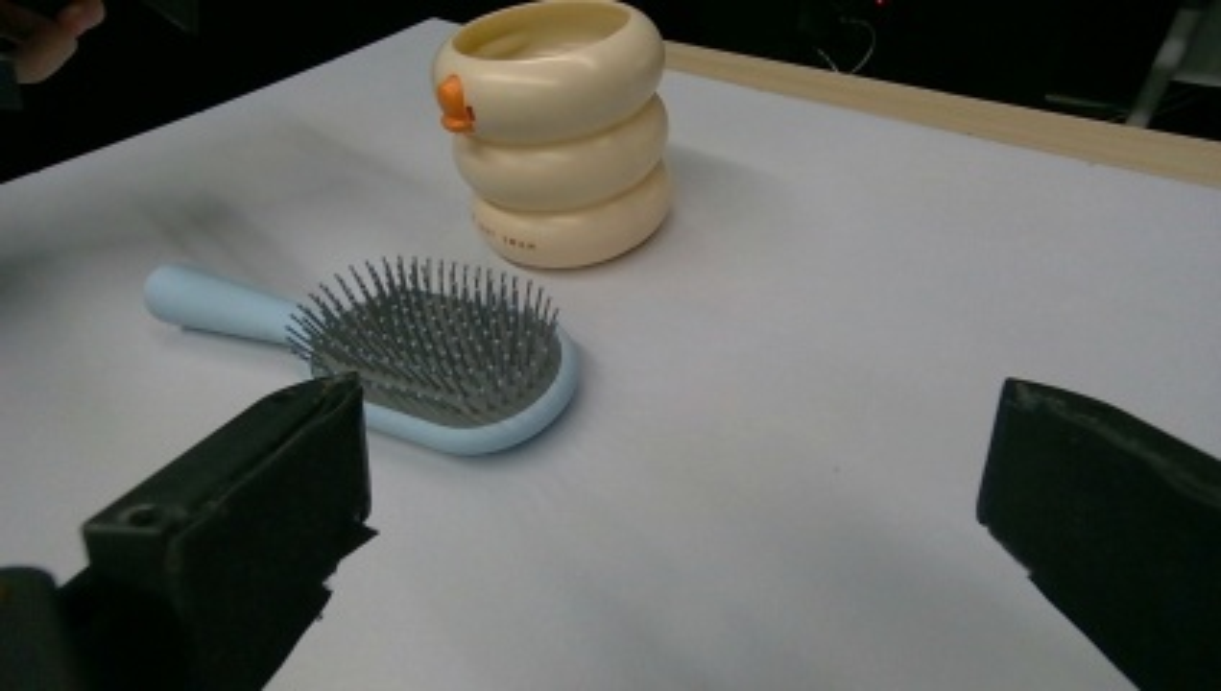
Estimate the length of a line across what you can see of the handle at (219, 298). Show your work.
Actual span ≈ 2.4 cm
Opposite edges: (211, 330), (224, 280)
Apparent span = √((224 - 211)² + (330 - 280)²) = 52 px
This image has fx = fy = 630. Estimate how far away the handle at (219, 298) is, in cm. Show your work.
Distance from the camera = focal length · actual span / apparent span = 630 · 2.4 / 52 = 29.1 cm
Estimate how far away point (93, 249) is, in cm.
38.3
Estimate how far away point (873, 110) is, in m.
0.43
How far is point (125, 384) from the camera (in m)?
0.29
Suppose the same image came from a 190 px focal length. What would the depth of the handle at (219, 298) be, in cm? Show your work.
Distance from the camera = focal length · actual span / apparent span = 190 · 2.4 / 52 = 8.8 cm
